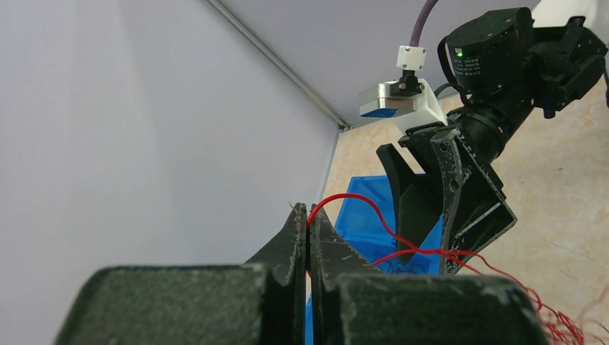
viewer distance to pixel column 159, row 26: 76.8 cm
pixel column 260, row 228 depth from viewpoint: 87.0 cm
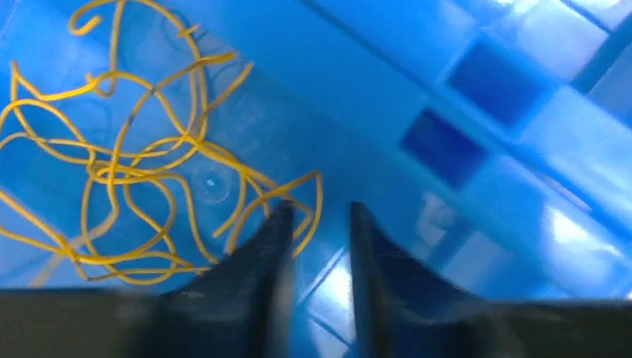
viewer distance to pixel column 149, row 263: 19.3 cm
pixel column 107, row 203 depth from viewpoint: 19.2 cm
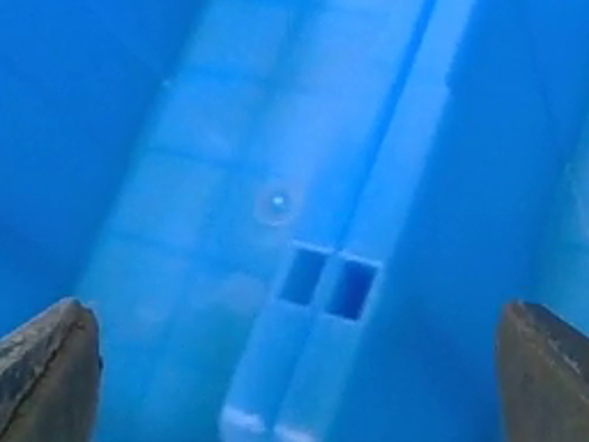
viewer distance to pixel column 83, row 67: 33.6 cm
pixel column 199, row 383 depth from viewpoint: 32.0 cm
